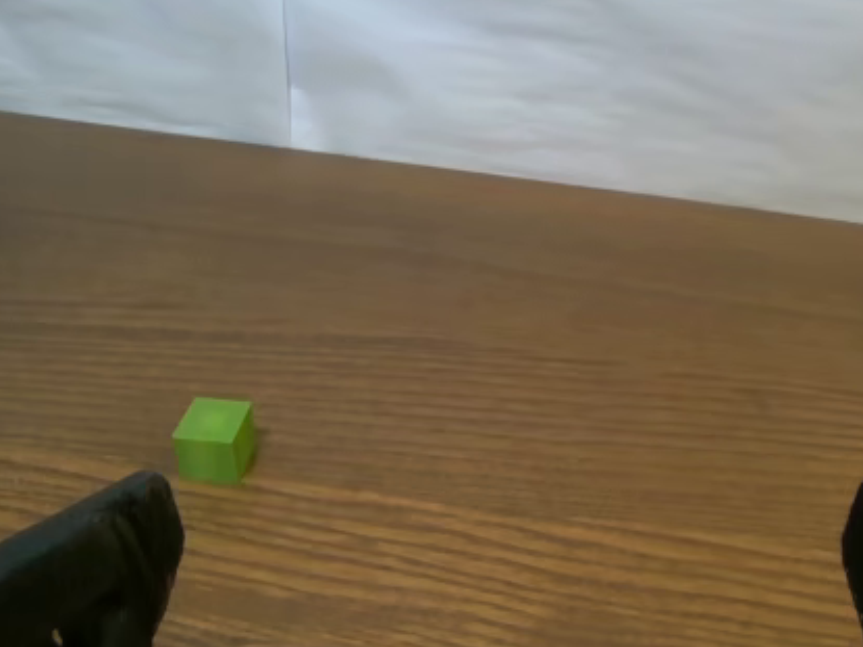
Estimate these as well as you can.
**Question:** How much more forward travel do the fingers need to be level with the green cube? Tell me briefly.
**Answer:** 159 mm along the approach axis.

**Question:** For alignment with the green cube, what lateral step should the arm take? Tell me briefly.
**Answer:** For the green cube: 132 mm to the left.

